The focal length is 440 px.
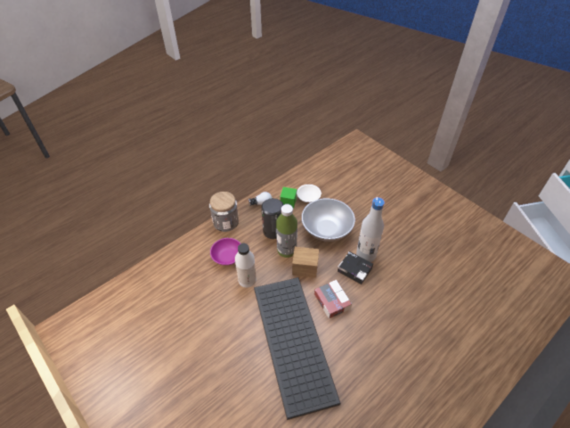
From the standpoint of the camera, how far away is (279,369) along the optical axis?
106.6 centimetres

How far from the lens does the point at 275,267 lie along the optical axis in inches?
50.52

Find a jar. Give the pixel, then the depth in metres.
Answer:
(223, 211), 1.298 metres

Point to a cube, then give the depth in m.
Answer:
[289, 196], 1.405 m

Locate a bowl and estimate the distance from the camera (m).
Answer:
(224, 251), 1.317 m

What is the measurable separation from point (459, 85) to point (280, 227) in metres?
1.382

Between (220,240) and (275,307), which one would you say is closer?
(275,307)

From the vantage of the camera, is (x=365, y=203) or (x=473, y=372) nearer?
(x=473, y=372)

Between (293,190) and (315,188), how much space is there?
0.087m

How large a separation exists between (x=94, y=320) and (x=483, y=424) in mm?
995

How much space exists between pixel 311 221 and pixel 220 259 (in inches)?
12.09

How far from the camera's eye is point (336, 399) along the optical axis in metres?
1.022

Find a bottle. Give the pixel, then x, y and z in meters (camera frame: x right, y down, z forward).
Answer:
(287, 232), at (0.006, 0.051, 1.213)

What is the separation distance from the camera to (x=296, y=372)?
106.2cm

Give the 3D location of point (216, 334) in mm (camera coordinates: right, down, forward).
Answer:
(-178, 315, 1145)

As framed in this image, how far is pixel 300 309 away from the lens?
1.176 m

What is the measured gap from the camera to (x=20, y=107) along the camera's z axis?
7.488 feet

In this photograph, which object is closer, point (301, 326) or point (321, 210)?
point (301, 326)

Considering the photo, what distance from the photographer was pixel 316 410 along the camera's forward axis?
1.009 metres

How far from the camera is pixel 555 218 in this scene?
6.404 feet

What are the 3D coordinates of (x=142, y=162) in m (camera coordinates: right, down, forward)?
(-0.817, -0.294, 2.519)
